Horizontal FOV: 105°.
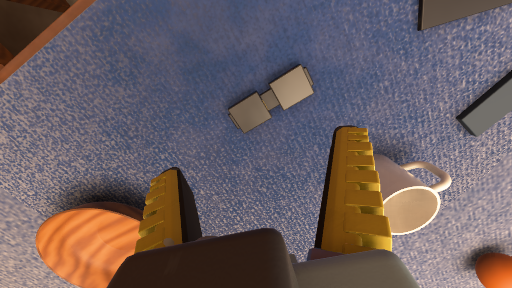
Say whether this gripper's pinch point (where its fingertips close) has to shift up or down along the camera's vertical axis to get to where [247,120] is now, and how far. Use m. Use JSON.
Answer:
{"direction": "up", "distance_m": 0.049}

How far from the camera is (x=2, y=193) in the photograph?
1.134ft

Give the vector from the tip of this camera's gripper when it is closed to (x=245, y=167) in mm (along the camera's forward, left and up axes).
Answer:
(198, 19, -26)

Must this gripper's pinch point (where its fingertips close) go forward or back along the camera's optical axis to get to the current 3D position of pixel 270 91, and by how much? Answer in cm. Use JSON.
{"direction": "forward", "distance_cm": 14.0}

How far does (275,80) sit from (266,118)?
0.05 m

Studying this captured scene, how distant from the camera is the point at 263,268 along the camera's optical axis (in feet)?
0.09

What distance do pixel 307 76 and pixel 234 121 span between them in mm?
122

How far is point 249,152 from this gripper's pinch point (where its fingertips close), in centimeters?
18.7

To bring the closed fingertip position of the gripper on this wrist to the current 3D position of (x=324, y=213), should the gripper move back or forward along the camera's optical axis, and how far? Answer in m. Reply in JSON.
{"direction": "back", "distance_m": 0.067}

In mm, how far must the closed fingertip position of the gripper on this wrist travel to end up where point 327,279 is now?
100

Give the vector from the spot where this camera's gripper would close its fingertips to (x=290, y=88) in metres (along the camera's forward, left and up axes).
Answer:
(0.130, -0.046, 0.091)

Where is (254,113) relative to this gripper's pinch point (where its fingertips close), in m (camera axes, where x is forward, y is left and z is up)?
(0.143, 0.003, 0.059)

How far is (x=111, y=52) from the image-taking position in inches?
10.23

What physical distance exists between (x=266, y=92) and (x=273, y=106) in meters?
0.02

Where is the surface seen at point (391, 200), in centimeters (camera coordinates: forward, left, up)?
(33.2, -22.7, -9.5)

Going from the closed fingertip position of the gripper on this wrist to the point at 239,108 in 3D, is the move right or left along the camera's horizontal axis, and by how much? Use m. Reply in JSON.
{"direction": "left", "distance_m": 0.025}

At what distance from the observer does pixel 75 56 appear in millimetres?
260

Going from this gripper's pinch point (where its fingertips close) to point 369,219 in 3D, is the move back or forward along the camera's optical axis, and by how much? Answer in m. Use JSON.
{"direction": "back", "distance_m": 0.077}

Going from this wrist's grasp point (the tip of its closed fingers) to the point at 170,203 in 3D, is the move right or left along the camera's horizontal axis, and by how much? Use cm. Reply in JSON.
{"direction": "left", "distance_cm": 4.6}

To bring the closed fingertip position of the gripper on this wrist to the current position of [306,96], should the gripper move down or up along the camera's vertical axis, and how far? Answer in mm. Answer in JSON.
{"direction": "up", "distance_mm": 81}
